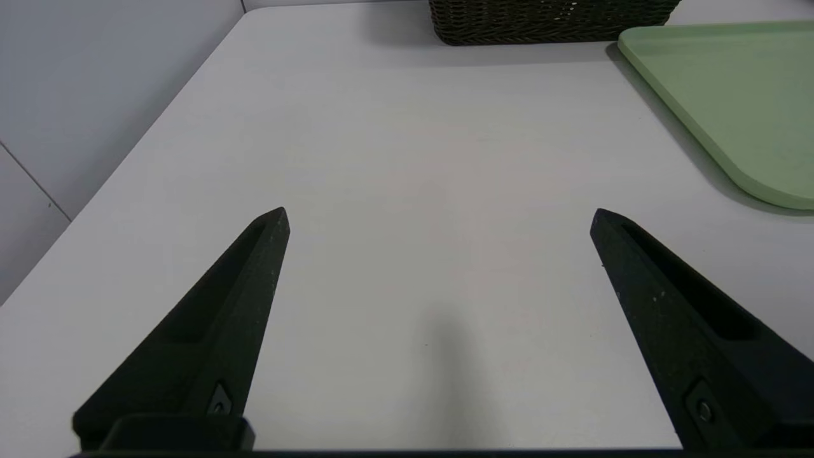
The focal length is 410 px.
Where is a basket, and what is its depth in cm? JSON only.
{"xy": [470, 21], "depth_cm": 41.6}
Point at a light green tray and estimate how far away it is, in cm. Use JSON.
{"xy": [727, 72], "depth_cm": 36.3}
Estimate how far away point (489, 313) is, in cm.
20.4
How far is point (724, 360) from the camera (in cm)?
6.9
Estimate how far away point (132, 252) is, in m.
0.245
